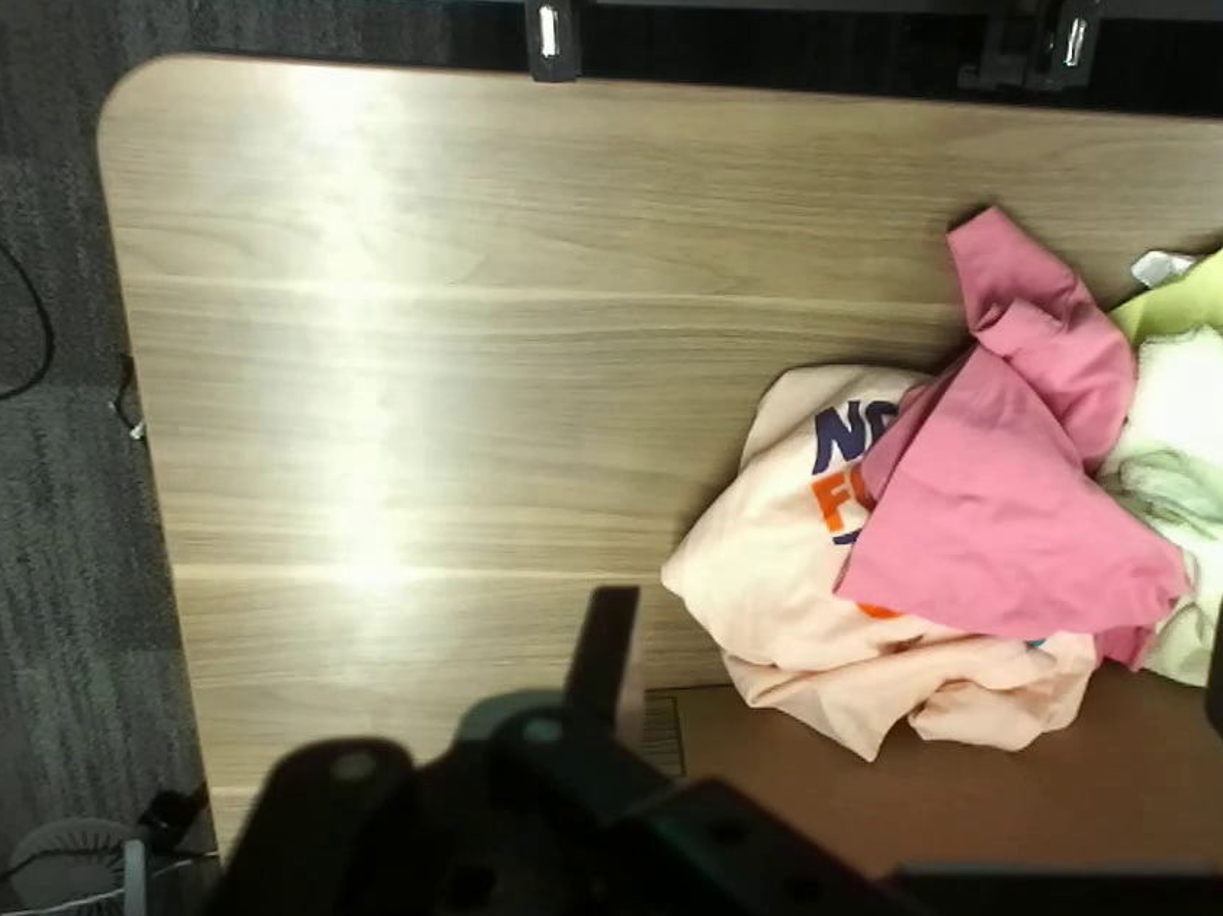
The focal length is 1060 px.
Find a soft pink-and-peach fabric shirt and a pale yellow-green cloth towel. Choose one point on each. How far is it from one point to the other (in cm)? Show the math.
Soft pink-and-peach fabric shirt: pixel (957, 532), depth ≈ 58.3 cm
Pale yellow-green cloth towel: pixel (1204, 430), depth ≈ 59.8 cm
Offset across the image ≈ 15.3 cm
Depth offset = 59.8 - 58.3 = 1.5 cm
Total distance = √(offset across the image² + depth offset²) = √(15.3² + 1.5²) = 15.4 cm
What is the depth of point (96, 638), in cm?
146.4
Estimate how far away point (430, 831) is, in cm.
10.8
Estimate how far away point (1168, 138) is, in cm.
57.3
